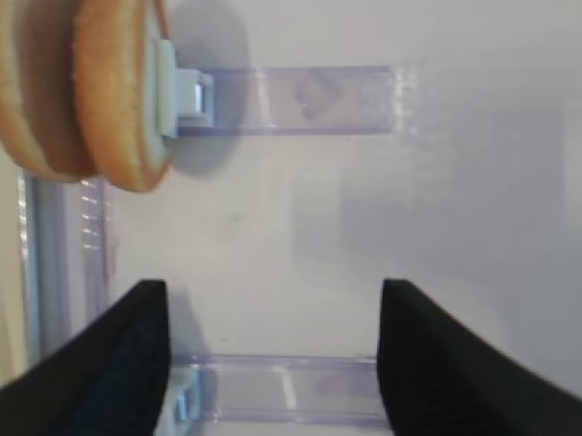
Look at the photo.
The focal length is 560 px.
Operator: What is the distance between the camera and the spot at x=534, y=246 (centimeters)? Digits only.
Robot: 27.9
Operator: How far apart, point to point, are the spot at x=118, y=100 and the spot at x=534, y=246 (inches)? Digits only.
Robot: 8.1
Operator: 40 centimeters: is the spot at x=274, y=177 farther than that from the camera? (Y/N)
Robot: N
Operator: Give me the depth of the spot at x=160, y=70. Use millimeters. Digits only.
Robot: 219
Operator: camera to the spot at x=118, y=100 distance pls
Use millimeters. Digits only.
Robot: 194
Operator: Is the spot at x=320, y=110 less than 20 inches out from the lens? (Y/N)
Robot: Y
